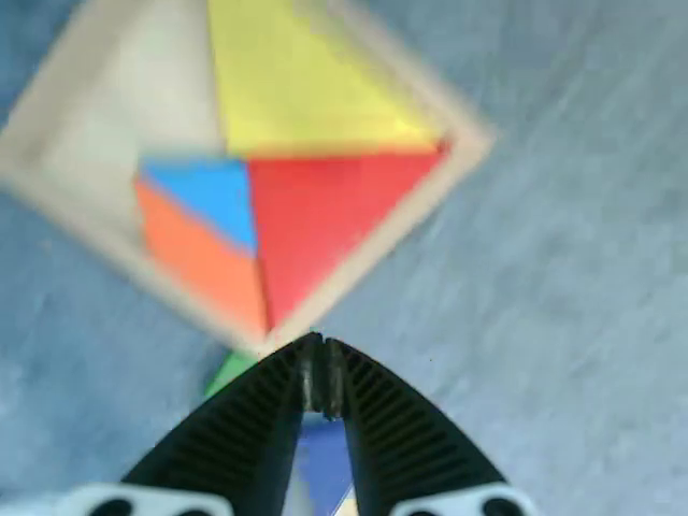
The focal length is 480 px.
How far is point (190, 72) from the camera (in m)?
0.154
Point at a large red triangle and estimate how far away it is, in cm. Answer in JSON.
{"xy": [316, 204], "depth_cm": 16.2}
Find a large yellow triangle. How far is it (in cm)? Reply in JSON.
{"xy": [299, 91], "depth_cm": 14.9}
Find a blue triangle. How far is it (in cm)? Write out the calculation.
Location: (209, 187)
Endpoints: (195, 213), (232, 159)
Span in the image = sqrt((232 - 195)**2 + (213 - 159)**2) = 65 px
Physical span ~ 2.3 cm
Depth = focal length * physical span / span in the image = 480 * 2.3 / 65 = 17.0 cm
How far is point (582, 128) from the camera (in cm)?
16.3
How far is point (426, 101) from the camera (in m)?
0.151
